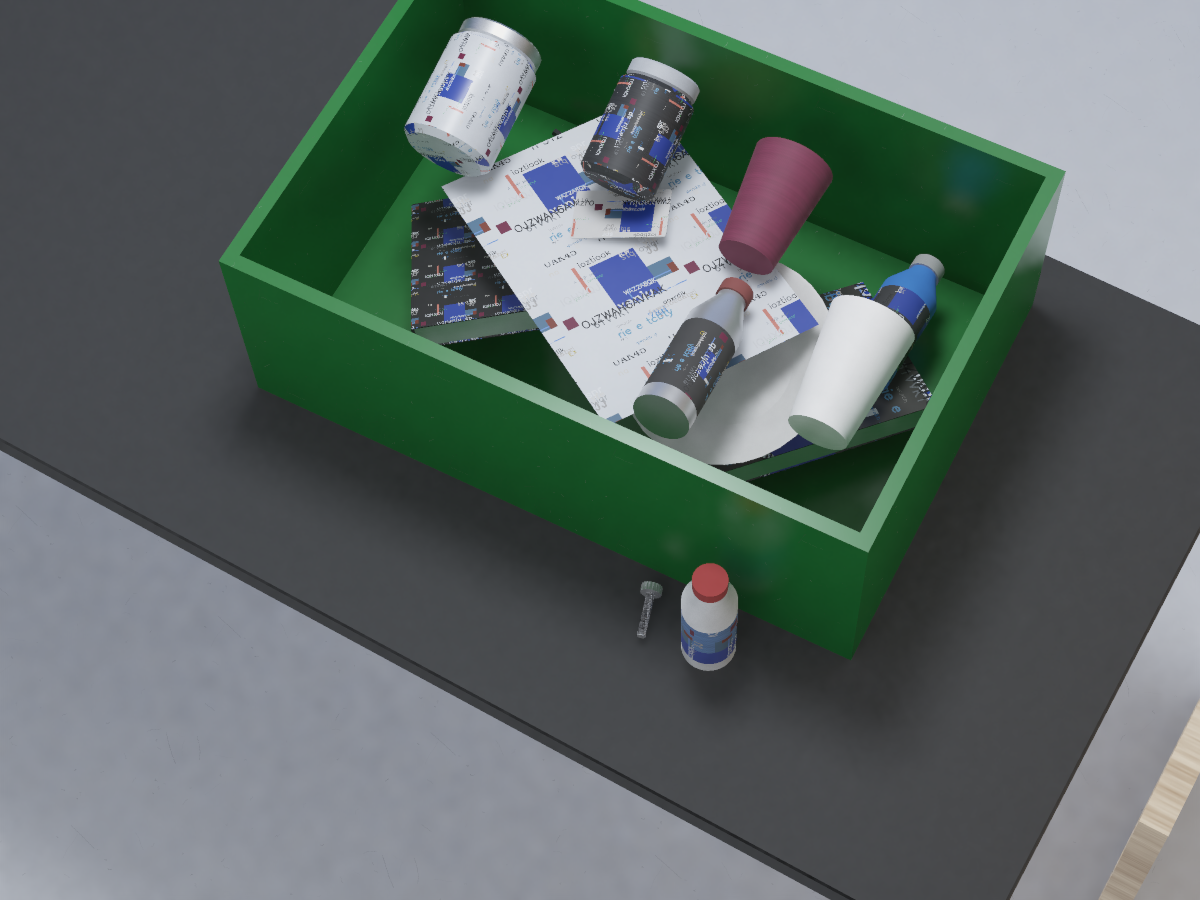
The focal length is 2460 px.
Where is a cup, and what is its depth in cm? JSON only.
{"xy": [848, 370], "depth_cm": 203.4}
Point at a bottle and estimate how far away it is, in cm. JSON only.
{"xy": [694, 362], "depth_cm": 202.3}
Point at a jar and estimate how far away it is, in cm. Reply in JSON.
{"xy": [473, 97], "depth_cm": 214.4}
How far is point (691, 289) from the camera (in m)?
2.133
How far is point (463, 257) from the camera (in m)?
2.232
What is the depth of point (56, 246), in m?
2.346
